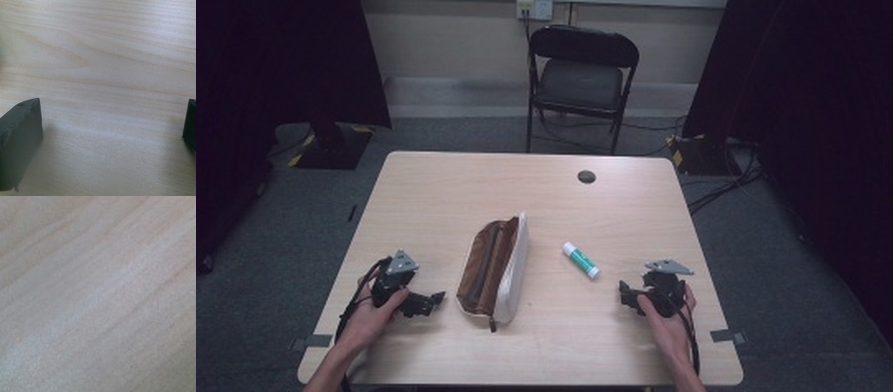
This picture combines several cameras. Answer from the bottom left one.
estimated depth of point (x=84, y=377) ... 9.9 cm
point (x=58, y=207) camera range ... 12.3 cm
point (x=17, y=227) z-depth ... 11.8 cm
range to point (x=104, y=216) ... 12.3 cm
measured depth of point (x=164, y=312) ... 11.0 cm
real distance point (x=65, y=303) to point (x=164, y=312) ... 3.2 cm
